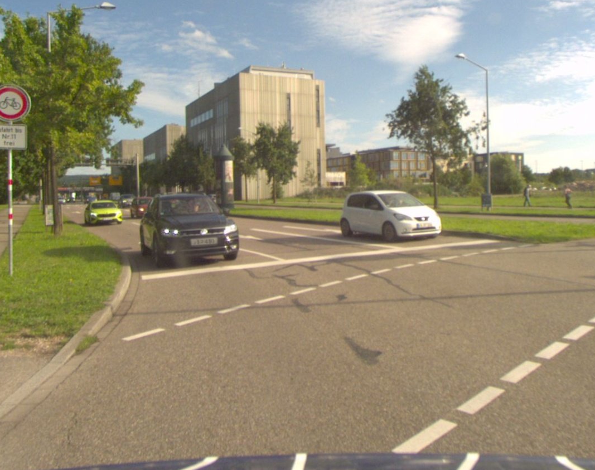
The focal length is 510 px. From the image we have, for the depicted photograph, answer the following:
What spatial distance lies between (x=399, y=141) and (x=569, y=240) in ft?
97.0

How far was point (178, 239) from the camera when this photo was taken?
11218mm

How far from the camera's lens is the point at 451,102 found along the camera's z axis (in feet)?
118

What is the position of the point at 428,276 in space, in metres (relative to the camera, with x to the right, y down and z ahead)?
(2.43, 0.75, 9.43)

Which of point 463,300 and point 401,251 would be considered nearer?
point 463,300

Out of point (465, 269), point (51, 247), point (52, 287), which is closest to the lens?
point (52, 287)

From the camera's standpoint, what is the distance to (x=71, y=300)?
7856 mm

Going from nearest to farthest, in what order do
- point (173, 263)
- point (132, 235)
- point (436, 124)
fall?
point (173, 263), point (132, 235), point (436, 124)

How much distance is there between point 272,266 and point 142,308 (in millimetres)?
3947

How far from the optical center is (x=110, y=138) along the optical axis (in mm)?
47552

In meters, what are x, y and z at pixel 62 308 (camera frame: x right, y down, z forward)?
(-3.37, 1.03, 7.43)

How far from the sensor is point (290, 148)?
65227 millimetres

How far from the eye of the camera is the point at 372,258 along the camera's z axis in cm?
1211

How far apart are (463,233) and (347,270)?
20.7ft

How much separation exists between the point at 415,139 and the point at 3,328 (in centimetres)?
3803

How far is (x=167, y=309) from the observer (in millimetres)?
7901

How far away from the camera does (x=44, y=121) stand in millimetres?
16056

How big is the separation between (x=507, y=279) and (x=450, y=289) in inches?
53.3

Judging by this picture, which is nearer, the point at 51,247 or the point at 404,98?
the point at 51,247

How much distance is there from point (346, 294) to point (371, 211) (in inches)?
287

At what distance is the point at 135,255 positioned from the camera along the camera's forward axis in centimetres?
1515

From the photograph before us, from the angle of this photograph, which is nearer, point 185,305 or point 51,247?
point 185,305

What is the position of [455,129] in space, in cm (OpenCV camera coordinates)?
(1113, -749, 3509)
